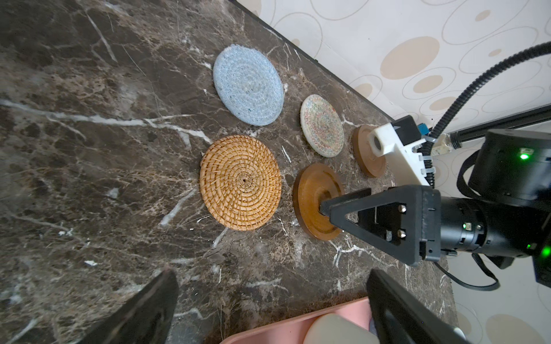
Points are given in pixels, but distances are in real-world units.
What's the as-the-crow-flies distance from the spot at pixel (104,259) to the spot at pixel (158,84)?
In the real scene, the spot at pixel (104,259) and the spot at pixel (158,84) are separated by 0.155 m, point to point.

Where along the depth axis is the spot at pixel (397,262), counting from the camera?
The camera sees the spot at pixel (397,262) at a depth of 0.408 m.

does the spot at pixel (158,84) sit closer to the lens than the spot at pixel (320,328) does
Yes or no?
yes

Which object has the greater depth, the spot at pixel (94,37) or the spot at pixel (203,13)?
Comparing the spot at pixel (94,37) with the spot at pixel (203,13), the object at greater depth is the spot at pixel (203,13).

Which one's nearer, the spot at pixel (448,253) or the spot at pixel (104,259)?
From the camera's viewpoint, the closer of the spot at pixel (448,253) and the spot at pixel (104,259) is the spot at pixel (104,259).

